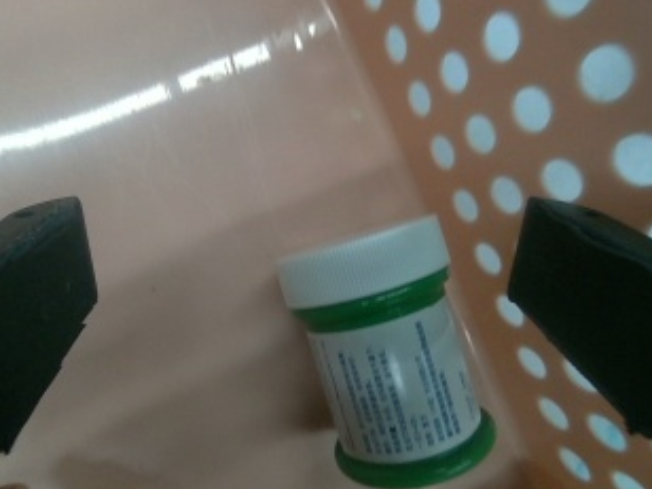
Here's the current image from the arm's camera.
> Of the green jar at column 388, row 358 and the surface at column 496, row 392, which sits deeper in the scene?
The surface at column 496, row 392.
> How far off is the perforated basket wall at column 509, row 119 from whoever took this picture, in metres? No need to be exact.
0.10 m.
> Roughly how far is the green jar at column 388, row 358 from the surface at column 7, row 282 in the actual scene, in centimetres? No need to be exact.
7 cm.
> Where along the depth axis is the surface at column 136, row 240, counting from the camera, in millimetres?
120 mm.
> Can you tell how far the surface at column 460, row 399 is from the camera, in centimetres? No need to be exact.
10 cm.
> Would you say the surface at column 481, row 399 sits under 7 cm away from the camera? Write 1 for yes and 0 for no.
0
